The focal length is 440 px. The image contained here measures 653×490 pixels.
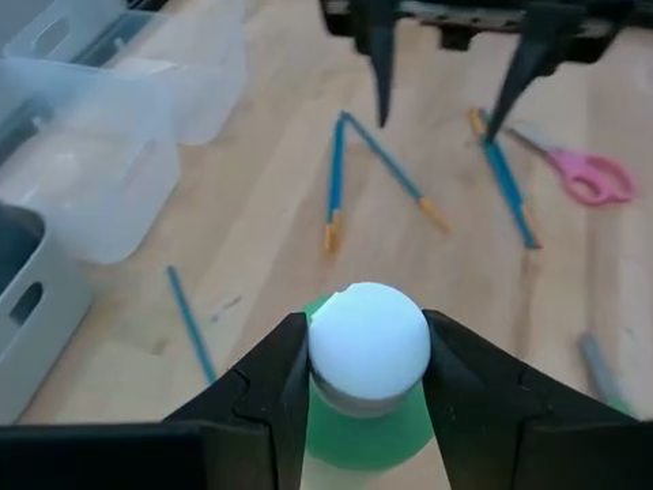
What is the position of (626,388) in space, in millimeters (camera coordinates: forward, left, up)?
(293, -200, -96)

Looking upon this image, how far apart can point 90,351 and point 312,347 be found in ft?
0.930

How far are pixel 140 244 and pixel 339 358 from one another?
0.321 m

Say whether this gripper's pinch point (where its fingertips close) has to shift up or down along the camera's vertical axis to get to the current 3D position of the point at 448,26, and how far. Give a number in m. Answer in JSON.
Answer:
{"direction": "up", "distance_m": 0.162}

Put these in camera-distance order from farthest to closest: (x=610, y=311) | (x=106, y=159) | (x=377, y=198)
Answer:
(x=106, y=159)
(x=377, y=198)
(x=610, y=311)

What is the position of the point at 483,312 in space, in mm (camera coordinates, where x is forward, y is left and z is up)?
(327, -116, -50)

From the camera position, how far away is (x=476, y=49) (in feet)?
1.701

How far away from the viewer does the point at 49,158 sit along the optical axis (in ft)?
1.398

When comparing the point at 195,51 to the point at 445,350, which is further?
the point at 195,51

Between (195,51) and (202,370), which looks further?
(195,51)

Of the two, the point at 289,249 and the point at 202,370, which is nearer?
the point at 202,370

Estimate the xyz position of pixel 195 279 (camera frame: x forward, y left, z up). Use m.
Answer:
(0.347, 0.104, -0.027)

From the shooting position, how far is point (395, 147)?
16.83 inches

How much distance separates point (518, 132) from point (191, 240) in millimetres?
328

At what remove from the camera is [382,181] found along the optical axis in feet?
1.320

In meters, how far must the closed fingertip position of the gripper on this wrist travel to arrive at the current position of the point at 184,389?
0.230

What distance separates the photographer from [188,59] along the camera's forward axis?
51.6cm

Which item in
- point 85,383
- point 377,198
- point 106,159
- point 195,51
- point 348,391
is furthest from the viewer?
point 195,51

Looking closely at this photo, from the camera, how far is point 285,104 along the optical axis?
46.7cm

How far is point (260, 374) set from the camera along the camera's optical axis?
0.072 metres

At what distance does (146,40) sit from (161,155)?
0.870 feet

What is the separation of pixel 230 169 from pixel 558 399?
1.263ft

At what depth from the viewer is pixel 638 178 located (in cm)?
40.0

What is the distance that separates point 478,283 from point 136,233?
27.7 cm

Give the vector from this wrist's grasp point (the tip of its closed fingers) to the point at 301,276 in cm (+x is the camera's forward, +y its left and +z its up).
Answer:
(23.8, 2.8, -0.5)

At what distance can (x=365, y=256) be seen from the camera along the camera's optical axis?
357mm

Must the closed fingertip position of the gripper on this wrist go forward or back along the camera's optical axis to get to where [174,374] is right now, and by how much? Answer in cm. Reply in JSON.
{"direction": "forward", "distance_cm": 19.5}
